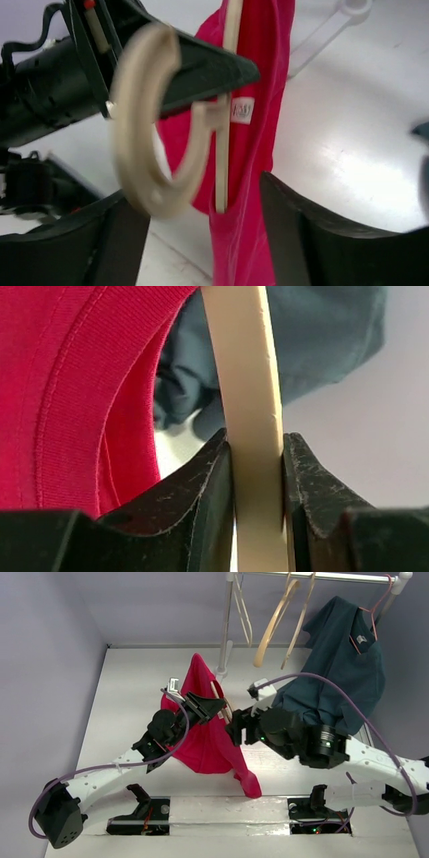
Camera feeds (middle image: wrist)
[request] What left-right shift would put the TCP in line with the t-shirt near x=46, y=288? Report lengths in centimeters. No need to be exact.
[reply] left: 6
